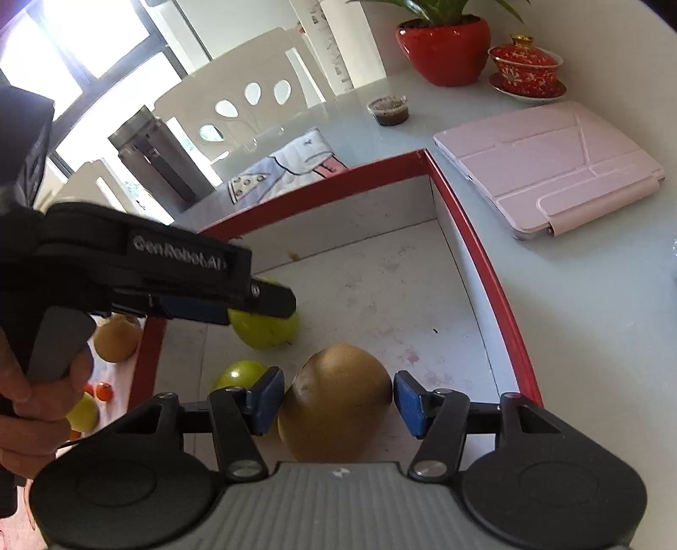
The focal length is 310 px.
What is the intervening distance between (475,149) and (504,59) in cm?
17.2

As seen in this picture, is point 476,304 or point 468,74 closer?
point 476,304

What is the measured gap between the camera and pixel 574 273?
0.193 m

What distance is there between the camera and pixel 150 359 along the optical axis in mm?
189

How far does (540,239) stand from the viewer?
0.715 feet

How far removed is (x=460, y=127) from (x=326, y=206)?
222mm

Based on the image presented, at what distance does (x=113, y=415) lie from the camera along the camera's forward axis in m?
0.253

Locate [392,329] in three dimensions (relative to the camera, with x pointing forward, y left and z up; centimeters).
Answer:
(20.3, -3.5, -1.9)

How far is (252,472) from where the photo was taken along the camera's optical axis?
55 millimetres

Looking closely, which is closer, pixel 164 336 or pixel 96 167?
pixel 164 336

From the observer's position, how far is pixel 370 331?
20.7cm

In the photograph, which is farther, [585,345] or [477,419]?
[585,345]

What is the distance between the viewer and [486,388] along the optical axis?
0.161m

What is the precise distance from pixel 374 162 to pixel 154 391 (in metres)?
0.217

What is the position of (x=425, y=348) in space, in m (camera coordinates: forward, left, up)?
(0.188, -0.053, -0.030)

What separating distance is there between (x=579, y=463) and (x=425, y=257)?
0.189 metres

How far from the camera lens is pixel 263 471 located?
56 millimetres
